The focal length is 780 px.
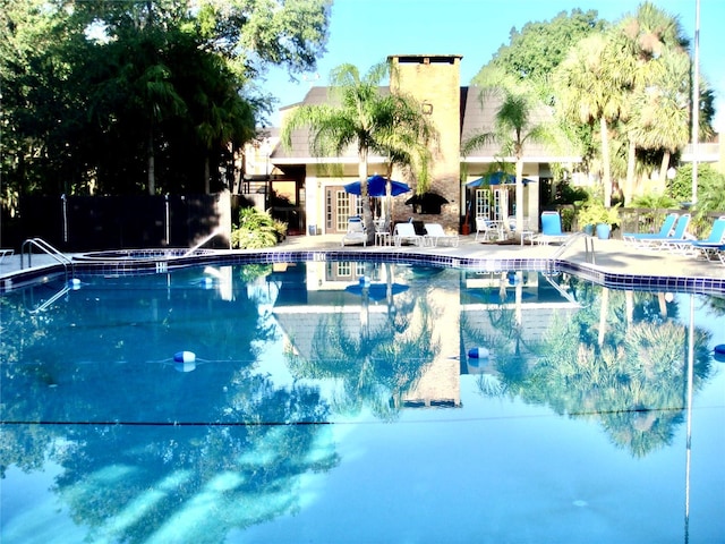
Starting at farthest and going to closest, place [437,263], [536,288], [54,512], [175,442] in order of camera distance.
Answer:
[437,263]
[536,288]
[175,442]
[54,512]

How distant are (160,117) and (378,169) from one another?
817 cm

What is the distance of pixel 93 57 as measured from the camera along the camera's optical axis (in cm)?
2008

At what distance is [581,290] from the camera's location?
42.4 feet

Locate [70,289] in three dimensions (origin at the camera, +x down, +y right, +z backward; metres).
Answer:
(0.31, -5.18, -13.81)

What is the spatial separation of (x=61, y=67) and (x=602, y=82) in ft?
54.1

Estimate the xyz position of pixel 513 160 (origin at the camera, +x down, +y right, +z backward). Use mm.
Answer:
(-3433, 4654, -23938)

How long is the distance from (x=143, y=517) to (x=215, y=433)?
4.61ft

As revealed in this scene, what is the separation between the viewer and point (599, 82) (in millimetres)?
25297

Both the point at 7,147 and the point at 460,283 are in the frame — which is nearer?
the point at 460,283

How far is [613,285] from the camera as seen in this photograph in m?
13.2

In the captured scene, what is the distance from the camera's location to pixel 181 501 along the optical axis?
14.9 feet

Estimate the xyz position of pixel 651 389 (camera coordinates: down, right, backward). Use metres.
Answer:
(1.03, 2.53, -6.80)

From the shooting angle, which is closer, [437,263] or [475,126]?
[437,263]

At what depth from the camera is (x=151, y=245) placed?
65.7 ft

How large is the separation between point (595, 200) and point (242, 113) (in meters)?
11.4

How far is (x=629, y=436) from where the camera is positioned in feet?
18.2

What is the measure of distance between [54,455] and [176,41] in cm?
1722

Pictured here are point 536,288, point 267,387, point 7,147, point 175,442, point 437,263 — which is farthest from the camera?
point 7,147

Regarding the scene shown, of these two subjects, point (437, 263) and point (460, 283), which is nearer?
point (460, 283)

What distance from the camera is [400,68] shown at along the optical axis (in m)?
24.0

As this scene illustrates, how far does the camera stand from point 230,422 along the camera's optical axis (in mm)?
5984

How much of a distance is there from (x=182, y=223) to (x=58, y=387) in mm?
13236
